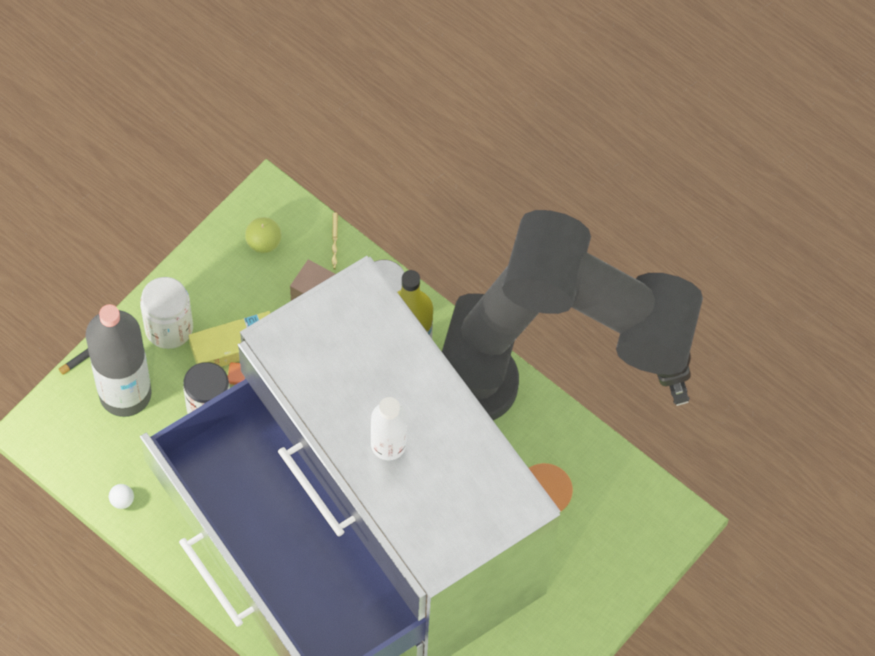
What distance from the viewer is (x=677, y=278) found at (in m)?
4.18

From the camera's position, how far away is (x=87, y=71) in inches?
230.87

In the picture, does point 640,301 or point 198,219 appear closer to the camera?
point 640,301

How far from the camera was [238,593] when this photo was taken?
4300 millimetres

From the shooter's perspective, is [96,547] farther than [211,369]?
Yes

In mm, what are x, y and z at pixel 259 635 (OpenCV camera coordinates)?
(-285, 492, 4427)

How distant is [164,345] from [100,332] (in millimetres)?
286

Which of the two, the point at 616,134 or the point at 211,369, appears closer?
the point at 211,369

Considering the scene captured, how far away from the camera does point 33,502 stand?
17.892 ft

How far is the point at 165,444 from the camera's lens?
172.44 inches

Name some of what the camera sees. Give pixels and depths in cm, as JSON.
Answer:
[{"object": "ball", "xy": [121, 496], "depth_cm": 448.0}]

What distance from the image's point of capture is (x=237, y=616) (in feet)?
13.94

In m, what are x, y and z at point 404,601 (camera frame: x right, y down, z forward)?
(-0.052, 0.427, 4.323)

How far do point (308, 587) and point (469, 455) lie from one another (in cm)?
36.0

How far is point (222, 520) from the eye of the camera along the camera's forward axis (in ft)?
14.35

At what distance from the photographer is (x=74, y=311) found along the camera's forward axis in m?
5.63

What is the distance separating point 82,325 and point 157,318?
111.8 centimetres

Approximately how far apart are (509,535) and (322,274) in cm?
71.0
